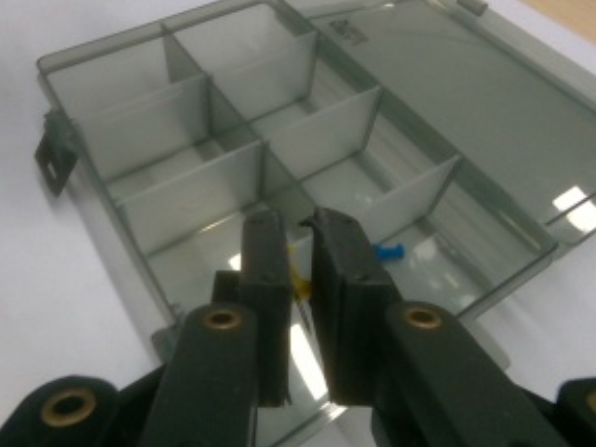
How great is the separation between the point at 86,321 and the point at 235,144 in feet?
0.331

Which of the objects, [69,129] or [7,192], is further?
[7,192]

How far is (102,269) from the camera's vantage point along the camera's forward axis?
0.190 meters

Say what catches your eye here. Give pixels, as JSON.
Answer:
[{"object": "yellow pin", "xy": [295, 275]}, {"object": "blue pin", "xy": [387, 250]}]

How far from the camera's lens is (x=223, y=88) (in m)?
0.214

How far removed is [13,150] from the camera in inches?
8.64

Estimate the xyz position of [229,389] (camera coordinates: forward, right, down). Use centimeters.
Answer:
(5.5, -0.8, 2.0)

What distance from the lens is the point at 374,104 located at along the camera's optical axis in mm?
211

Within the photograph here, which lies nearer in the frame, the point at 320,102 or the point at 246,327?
the point at 246,327

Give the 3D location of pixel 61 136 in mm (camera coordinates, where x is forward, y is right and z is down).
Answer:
(184, -101, -37)

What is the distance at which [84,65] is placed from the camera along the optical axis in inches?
8.21

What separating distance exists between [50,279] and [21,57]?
15.7 cm

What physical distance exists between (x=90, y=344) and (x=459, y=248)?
163 millimetres

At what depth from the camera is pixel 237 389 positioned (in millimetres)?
55

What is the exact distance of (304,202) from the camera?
17.3cm

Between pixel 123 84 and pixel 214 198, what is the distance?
9.3 centimetres

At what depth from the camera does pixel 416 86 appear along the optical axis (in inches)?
10.53

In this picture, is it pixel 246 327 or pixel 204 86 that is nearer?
pixel 246 327
